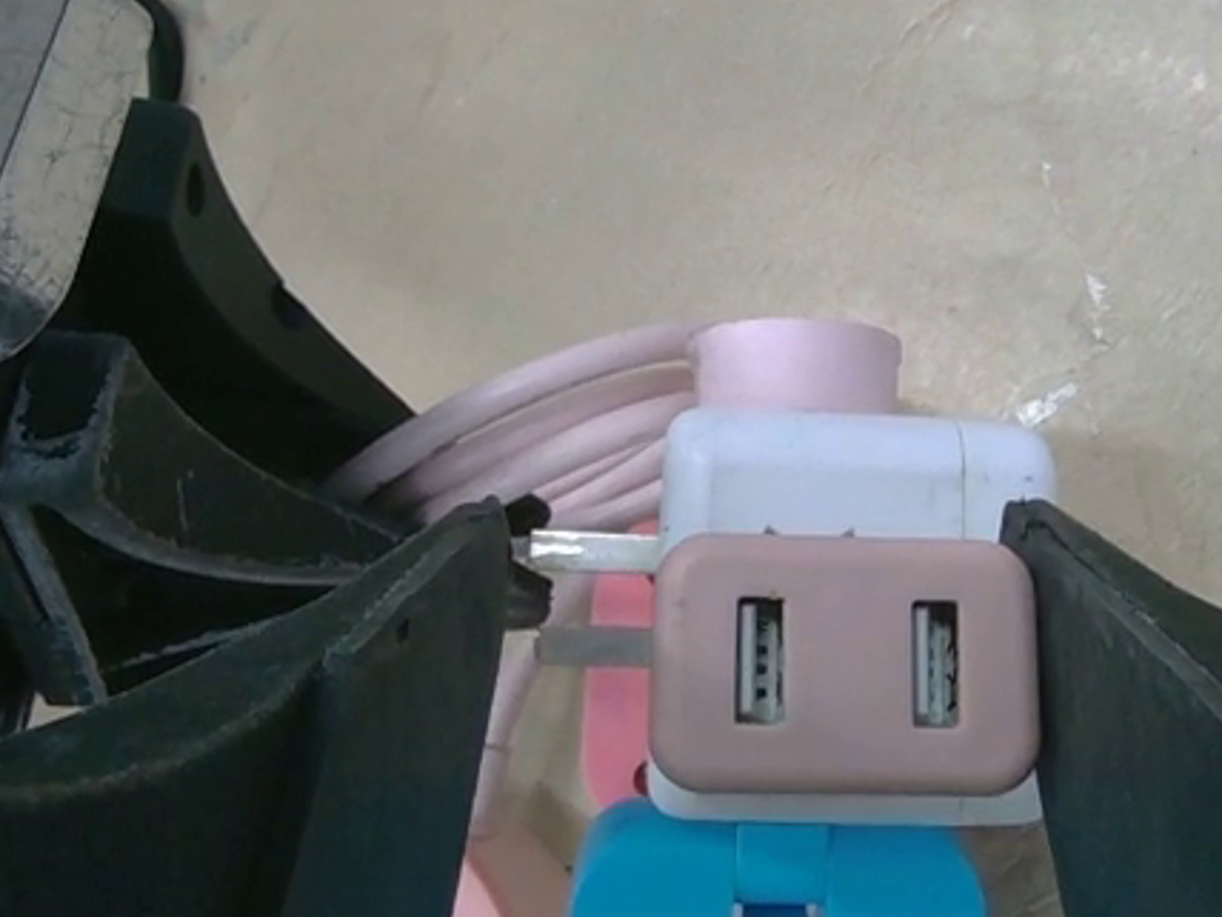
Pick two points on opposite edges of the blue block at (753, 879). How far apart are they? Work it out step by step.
Physical span: about 6.2 cm
Endpoints: (575, 879), (977, 879)
Span in pixels = 977 - 575 = 402 px
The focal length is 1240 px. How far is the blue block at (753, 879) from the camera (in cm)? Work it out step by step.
Distance = focal length * physical span / span in pixels = 1240 * 6.2 / 402 = 19.1 cm
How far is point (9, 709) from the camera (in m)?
0.20
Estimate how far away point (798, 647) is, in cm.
11.6
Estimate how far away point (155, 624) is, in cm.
20.1
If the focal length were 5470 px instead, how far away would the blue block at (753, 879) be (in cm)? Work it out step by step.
Distance = focal length * physical span / span in pixels = 5470 * 6.2 / 402 = 84.4 cm
